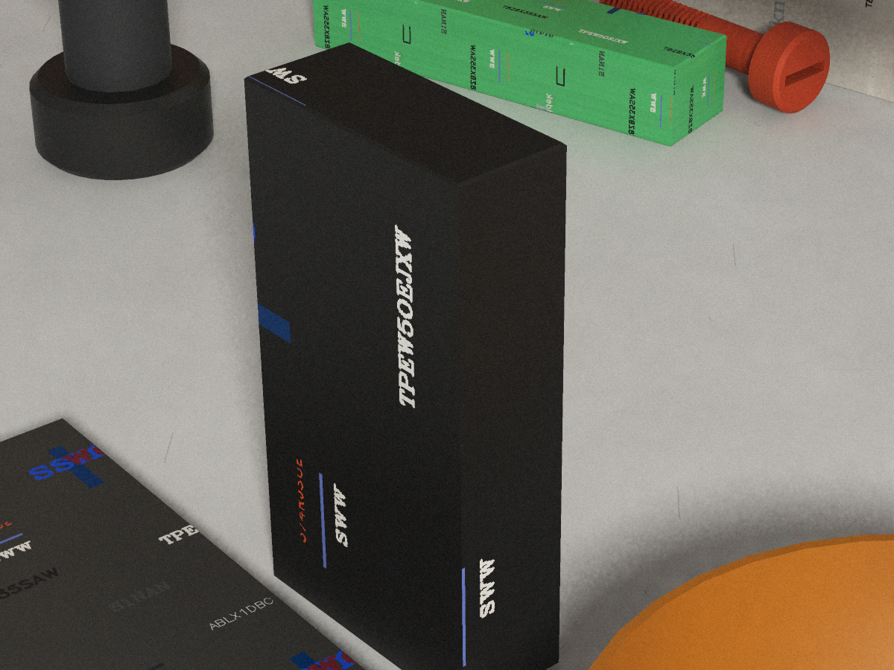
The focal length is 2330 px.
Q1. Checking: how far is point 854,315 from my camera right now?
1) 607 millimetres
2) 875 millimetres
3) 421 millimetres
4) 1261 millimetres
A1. 2) 875 millimetres

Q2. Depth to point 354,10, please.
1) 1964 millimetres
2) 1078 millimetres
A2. 2) 1078 millimetres

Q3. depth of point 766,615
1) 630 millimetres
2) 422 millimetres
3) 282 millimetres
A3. 1) 630 millimetres

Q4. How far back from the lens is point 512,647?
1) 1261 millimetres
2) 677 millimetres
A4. 2) 677 millimetres

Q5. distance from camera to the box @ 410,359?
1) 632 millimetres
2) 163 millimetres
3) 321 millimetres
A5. 1) 632 millimetres

